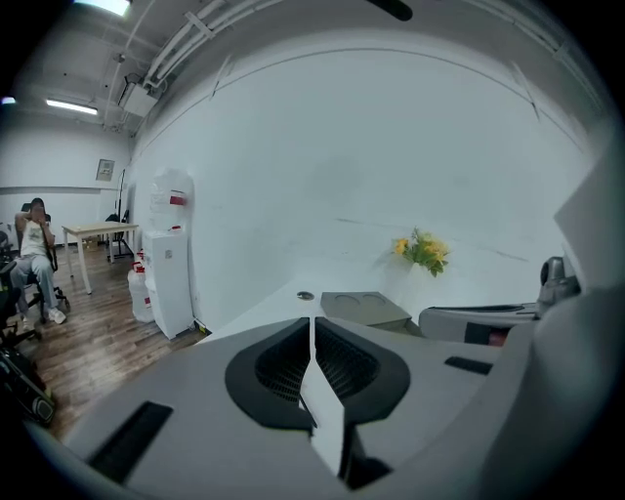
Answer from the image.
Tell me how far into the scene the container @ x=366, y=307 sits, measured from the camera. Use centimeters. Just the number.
41.0
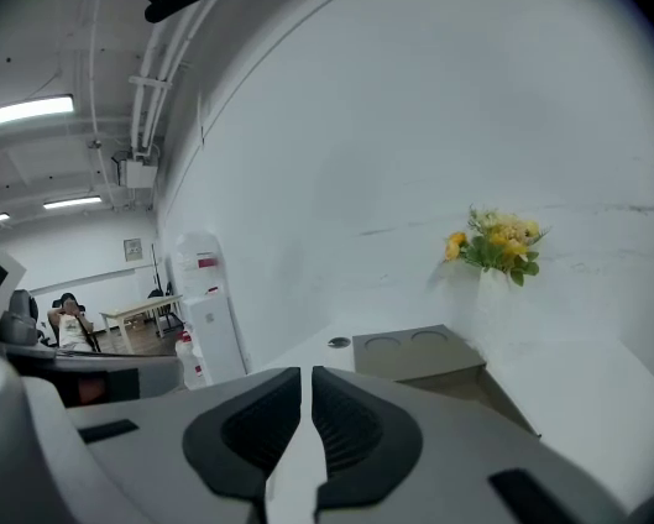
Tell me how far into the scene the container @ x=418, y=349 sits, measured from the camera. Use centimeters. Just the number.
33.8
